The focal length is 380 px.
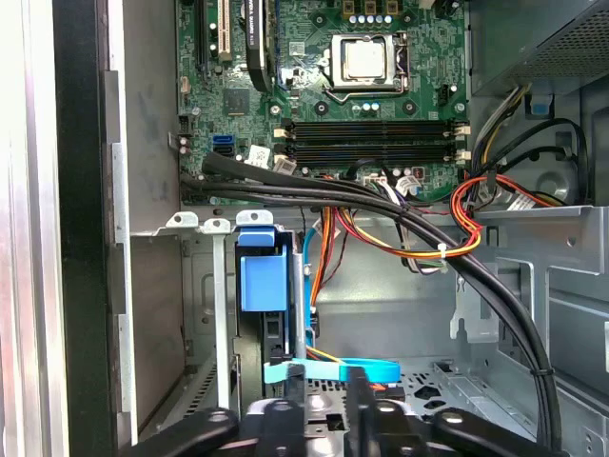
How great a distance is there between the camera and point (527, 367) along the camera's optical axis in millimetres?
248

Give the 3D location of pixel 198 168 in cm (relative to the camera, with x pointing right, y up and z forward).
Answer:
(-9.0, 5.5, 31.7)

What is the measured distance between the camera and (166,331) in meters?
0.277

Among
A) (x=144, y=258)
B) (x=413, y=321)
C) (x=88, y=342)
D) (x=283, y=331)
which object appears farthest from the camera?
(x=413, y=321)

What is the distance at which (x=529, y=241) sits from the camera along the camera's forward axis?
242mm

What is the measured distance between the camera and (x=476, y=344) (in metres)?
0.320

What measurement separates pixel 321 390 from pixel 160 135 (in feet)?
0.766

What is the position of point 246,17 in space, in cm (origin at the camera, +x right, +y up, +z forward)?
(-3.8, 14.3, 24.8)

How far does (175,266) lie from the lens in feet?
1.026

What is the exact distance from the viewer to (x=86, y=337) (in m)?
0.161

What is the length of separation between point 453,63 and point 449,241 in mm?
172

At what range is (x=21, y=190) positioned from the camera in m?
0.330

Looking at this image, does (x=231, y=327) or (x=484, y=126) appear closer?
(x=231, y=327)

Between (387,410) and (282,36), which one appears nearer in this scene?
(387,410)

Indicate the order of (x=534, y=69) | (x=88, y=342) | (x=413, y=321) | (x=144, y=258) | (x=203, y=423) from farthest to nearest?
(x=413, y=321) → (x=534, y=69) → (x=144, y=258) → (x=88, y=342) → (x=203, y=423)

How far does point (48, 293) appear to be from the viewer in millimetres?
333

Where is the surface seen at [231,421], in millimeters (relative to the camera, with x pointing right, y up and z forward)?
(-19, -49, 98)

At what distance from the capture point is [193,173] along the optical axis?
0.316 metres

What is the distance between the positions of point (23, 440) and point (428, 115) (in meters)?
0.460

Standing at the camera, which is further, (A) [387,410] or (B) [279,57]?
(B) [279,57]

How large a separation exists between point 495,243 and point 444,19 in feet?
0.643

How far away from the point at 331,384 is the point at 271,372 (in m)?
0.164

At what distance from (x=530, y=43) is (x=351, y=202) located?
0.158 meters
